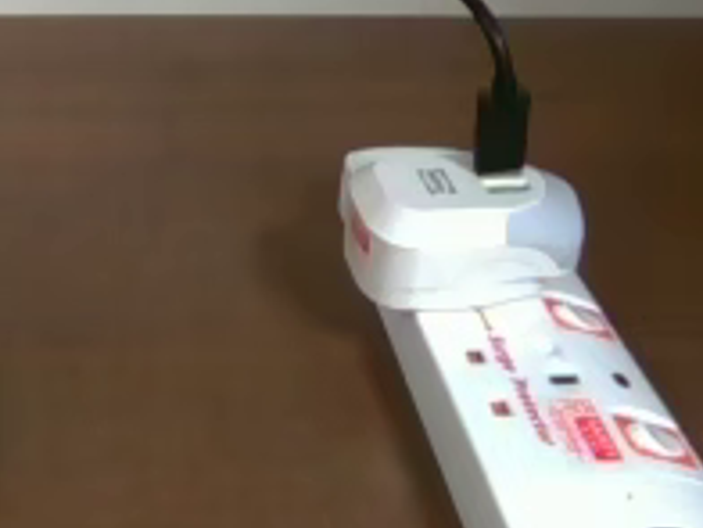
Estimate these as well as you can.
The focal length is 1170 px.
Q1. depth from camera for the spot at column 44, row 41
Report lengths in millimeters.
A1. The camera sees the spot at column 44, row 41 at a depth of 567 mm.

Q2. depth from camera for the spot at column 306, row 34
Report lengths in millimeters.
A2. The camera sees the spot at column 306, row 34 at a depth of 607 mm.

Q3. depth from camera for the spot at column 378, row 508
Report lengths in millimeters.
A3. The camera sees the spot at column 378, row 508 at a depth of 341 mm.

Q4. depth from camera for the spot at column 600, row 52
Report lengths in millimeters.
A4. The camera sees the spot at column 600, row 52 at a depth of 634 mm.

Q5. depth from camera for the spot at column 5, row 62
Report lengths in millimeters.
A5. The camera sees the spot at column 5, row 62 at a depth of 538 mm.

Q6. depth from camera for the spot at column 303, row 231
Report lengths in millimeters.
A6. The camera sees the spot at column 303, row 231 at a depth of 453 mm.

